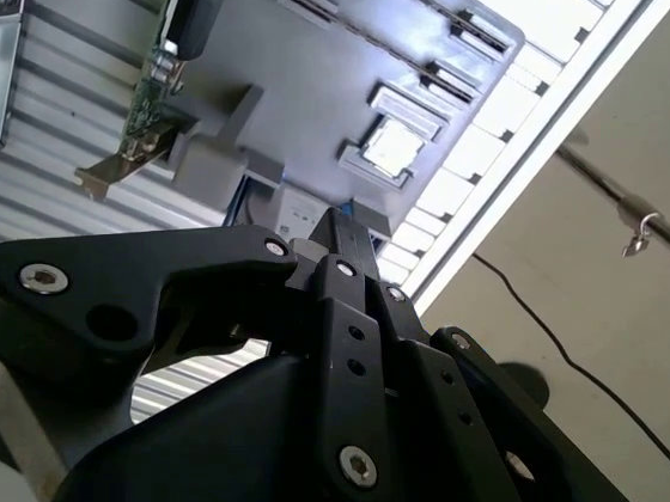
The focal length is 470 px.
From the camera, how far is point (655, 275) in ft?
4.633

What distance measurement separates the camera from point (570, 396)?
167.7 centimetres

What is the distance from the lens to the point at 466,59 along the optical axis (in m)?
0.323

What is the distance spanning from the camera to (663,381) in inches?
64.82

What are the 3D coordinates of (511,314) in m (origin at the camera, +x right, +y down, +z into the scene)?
(0.548, 0.199, 1.481)

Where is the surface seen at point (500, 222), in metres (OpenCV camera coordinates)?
(0.455, -0.077, 1.310)

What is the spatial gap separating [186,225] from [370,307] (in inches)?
12.12

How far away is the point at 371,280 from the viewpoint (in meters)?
0.128

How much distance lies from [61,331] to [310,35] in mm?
296

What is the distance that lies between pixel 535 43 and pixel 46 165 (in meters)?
0.376

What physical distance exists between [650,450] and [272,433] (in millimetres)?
2286

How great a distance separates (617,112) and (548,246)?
0.385 metres

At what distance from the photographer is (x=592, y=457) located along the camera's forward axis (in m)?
1.869

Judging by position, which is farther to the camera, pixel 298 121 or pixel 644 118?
pixel 644 118

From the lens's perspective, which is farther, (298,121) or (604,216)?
(604,216)

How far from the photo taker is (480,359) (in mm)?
113

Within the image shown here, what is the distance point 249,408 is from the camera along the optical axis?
7.2cm

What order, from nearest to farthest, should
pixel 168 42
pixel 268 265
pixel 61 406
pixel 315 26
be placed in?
pixel 61 406
pixel 268 265
pixel 168 42
pixel 315 26

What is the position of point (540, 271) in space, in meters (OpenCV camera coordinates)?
(0.601, 0.061, 1.399)

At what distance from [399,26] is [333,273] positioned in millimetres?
254

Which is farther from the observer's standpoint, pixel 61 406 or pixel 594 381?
pixel 594 381

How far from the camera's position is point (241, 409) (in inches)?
2.79

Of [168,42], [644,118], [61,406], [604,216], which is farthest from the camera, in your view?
[604,216]
